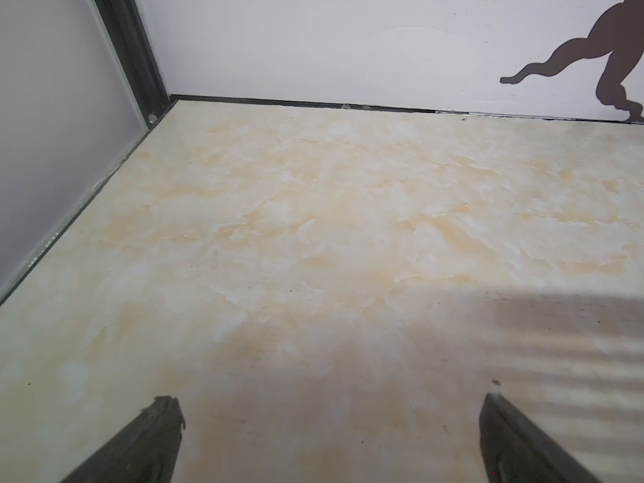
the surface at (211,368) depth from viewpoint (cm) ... 18
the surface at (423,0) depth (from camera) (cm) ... 34
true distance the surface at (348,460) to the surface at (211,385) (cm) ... 8
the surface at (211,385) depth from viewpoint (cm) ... 18
